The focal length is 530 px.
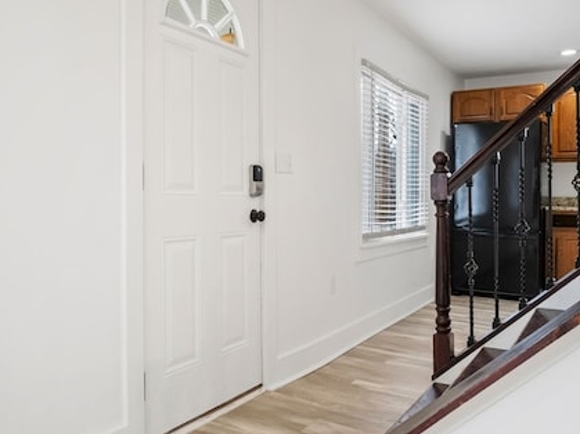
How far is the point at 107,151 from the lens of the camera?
2.03 metres

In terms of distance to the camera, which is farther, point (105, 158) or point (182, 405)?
point (182, 405)

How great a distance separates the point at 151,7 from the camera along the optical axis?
2231 mm

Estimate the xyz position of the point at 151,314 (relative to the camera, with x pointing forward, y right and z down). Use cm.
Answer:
(228, -59, 41)

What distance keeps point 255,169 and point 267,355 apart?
1.04 m

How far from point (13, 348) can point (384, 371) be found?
2223 millimetres

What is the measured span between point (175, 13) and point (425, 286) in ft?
13.0

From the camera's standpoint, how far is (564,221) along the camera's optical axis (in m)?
5.82

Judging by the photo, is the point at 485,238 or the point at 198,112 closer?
the point at 198,112

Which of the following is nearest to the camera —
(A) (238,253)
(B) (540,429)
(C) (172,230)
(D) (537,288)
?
(B) (540,429)

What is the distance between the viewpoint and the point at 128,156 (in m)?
2.11

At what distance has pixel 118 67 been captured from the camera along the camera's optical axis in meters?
2.07

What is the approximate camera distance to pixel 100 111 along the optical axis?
2003 mm

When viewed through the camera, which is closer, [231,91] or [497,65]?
[231,91]

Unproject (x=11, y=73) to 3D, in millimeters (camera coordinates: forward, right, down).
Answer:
(1707, -901, -464)

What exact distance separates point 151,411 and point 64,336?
23.6 inches

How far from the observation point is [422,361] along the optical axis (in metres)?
3.51

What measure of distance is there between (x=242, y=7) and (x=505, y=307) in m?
3.88

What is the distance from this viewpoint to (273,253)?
9.92 ft

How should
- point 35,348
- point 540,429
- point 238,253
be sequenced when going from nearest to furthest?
point 540,429 < point 35,348 < point 238,253

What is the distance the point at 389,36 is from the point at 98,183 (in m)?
3.33

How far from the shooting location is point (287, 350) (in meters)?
3.17

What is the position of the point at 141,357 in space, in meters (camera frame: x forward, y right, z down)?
(2.19, -0.60, 0.57)
